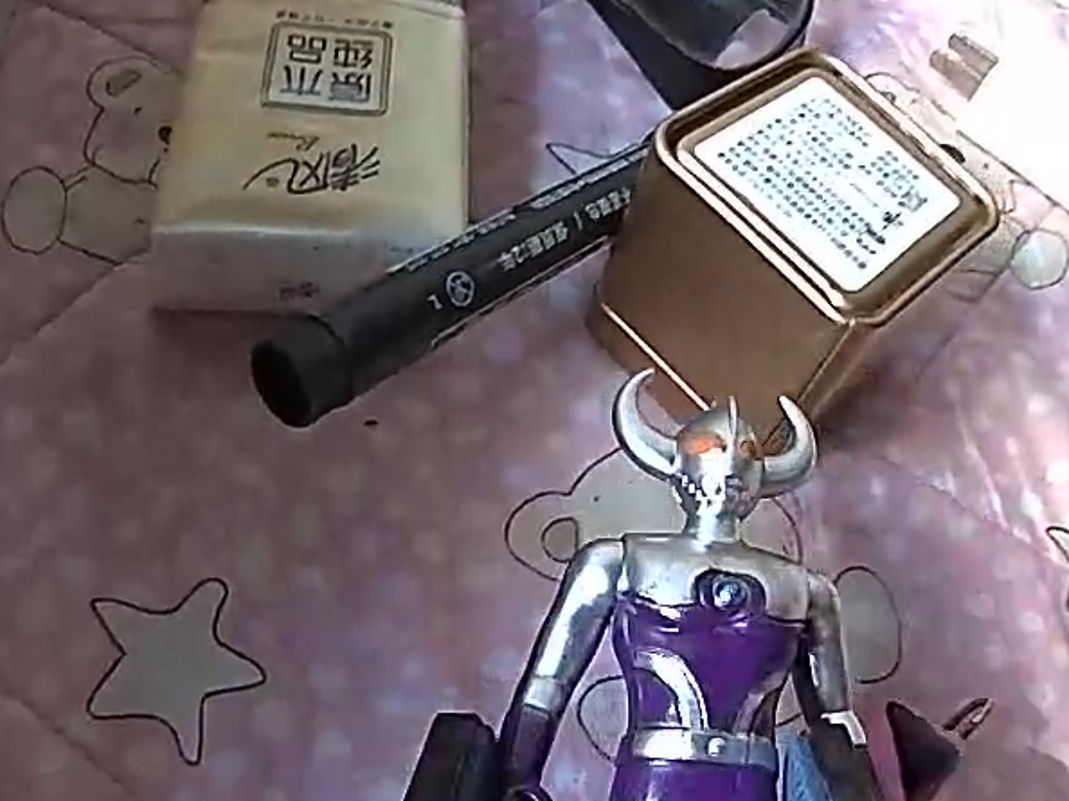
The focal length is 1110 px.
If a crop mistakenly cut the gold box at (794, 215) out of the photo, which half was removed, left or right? right
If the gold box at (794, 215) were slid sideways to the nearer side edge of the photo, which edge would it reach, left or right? right
